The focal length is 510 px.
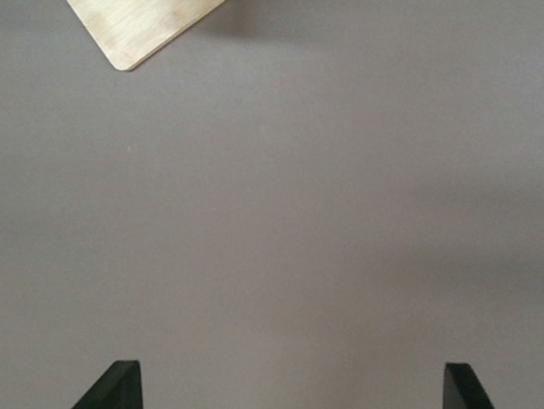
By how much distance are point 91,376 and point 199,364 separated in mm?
145

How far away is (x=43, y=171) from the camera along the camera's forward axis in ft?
2.163

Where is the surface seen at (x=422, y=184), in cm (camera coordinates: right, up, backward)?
(18.1, 2.4, -59.9)

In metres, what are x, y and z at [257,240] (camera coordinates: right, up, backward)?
(-0.017, -0.044, -0.638)

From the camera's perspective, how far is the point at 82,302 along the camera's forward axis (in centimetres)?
68.3

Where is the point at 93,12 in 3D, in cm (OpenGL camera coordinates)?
(-20.4, 22.1, -60.7)

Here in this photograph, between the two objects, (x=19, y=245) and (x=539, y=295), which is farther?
(x=19, y=245)

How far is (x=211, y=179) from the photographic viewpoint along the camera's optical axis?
633 mm

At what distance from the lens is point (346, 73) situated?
1.934ft

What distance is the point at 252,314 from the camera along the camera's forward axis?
656mm

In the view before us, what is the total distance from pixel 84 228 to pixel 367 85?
39.1cm

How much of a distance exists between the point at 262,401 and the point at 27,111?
0.466 m

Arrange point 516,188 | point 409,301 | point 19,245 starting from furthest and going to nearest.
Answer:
point 19,245 > point 409,301 > point 516,188

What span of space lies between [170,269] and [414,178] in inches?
12.73

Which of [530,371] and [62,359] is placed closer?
[530,371]

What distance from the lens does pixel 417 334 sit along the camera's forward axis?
2.074 feet

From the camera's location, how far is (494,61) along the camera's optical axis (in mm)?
564

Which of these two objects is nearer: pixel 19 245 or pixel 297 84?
pixel 297 84

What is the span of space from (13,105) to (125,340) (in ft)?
1.058

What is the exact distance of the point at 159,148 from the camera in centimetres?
63.5

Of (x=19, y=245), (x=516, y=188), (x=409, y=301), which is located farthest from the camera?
(x=19, y=245)

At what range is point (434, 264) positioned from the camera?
2.015 feet

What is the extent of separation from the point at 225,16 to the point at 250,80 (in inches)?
3.05
